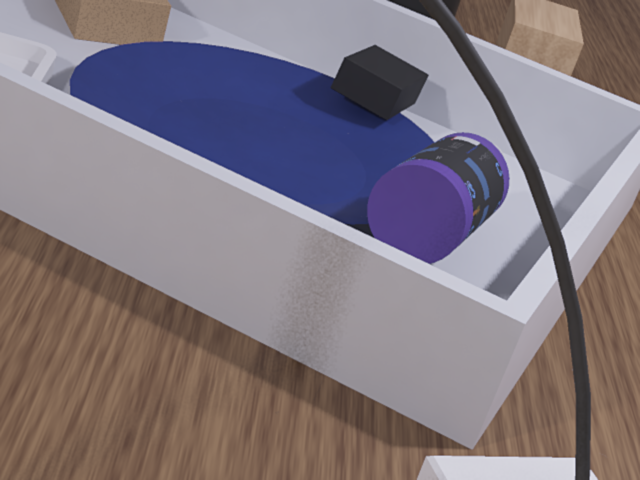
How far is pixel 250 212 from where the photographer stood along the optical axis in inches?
24.53

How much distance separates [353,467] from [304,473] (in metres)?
0.026

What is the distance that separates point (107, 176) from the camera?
65.2 cm

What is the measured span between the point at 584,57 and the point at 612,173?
52.1cm

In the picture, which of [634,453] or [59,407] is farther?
[634,453]

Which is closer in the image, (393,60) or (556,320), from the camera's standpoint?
(556,320)

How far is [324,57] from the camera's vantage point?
1007 millimetres

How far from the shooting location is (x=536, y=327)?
64.6cm

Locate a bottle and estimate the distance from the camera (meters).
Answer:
[439,196], 0.683 meters

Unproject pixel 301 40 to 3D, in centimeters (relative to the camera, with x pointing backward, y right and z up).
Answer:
(-101.1, -1.5, 16.1)

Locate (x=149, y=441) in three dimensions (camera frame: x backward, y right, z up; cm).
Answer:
(-55.1, -7.5, -8.8)

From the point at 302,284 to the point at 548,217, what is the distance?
0.205 m

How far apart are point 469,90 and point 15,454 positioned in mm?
547

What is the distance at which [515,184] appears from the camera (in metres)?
0.921

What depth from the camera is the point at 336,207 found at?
0.787 meters

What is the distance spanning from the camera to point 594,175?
94.7cm

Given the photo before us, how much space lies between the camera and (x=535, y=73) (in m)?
0.940

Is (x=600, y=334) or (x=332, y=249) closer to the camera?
(x=332, y=249)
